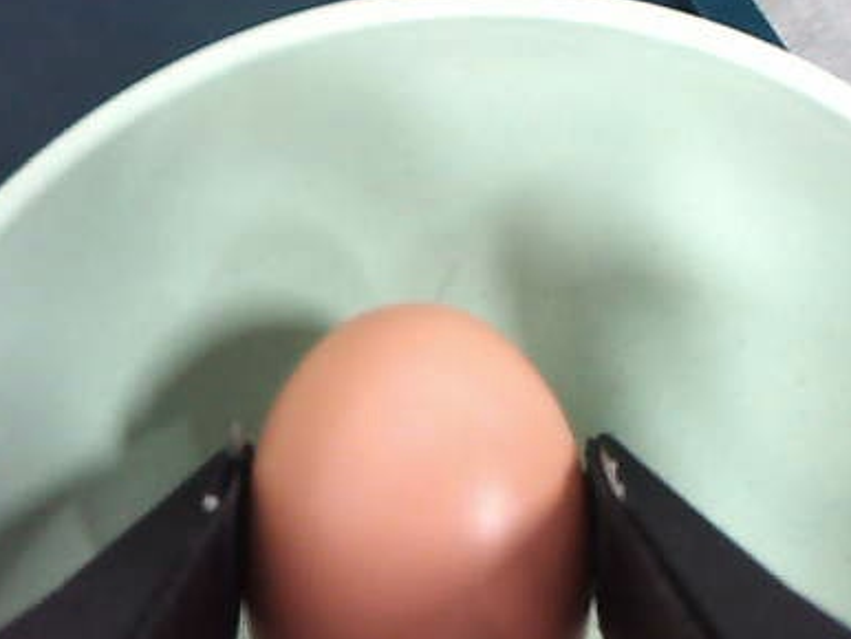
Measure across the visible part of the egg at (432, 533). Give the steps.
Real size ≈ 3.7 cm
Endpoints: (250, 533), (585, 533)
Apparent size = 585 - 250 = 335 px
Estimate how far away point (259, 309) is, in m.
0.134
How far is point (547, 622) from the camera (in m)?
0.102
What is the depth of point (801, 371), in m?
0.129
